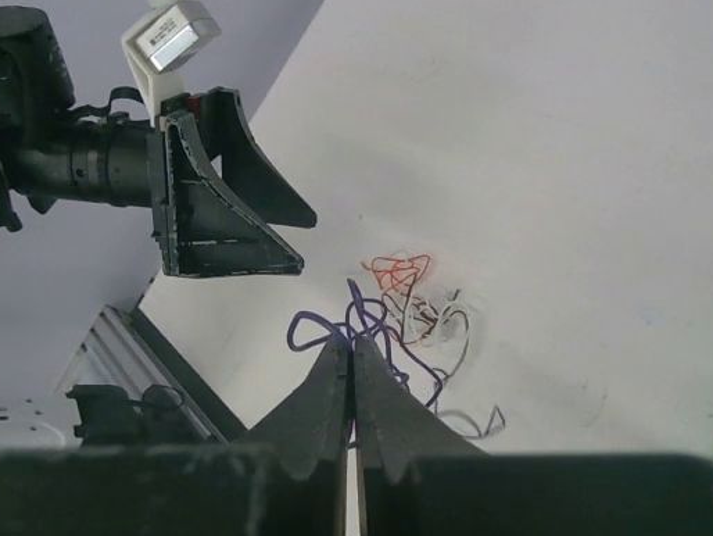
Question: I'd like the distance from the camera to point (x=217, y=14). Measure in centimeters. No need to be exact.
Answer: 79

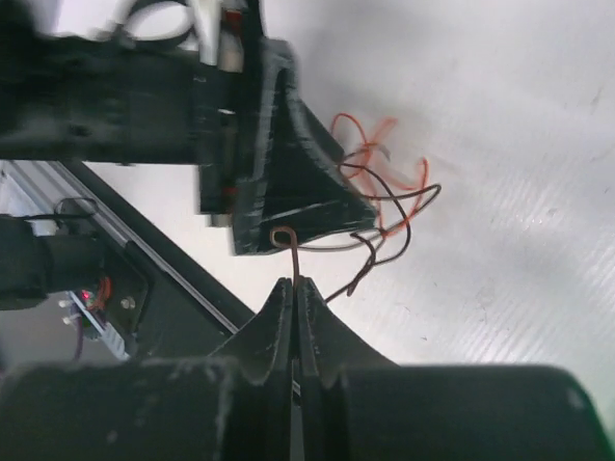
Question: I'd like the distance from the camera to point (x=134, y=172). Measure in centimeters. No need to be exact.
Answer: 42

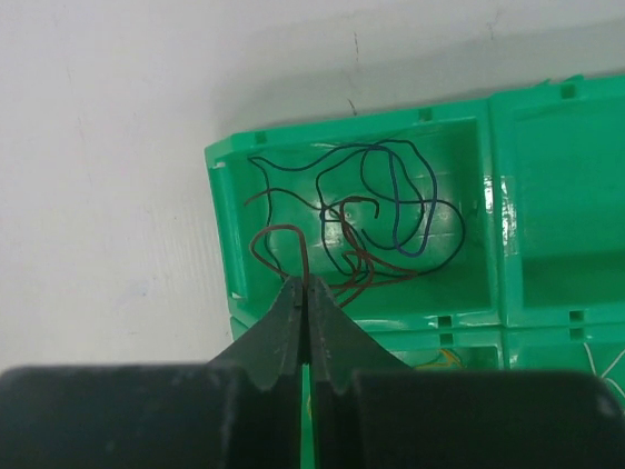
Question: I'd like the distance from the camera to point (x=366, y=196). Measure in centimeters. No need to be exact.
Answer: 31

